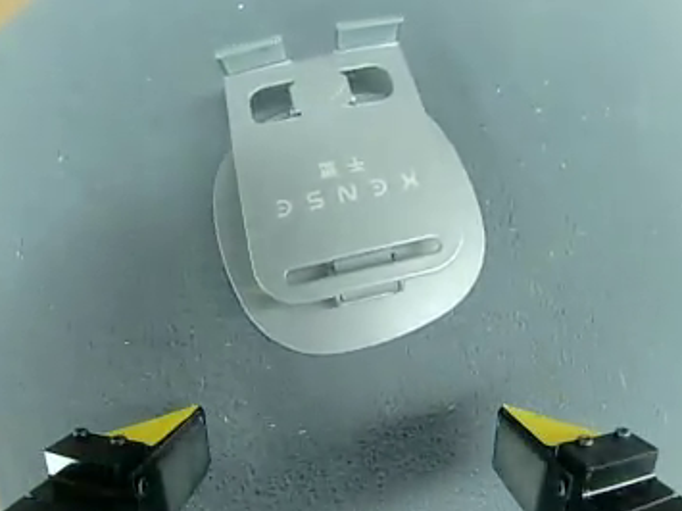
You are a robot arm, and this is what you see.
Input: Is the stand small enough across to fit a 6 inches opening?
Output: yes
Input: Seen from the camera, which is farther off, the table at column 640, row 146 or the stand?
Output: the table
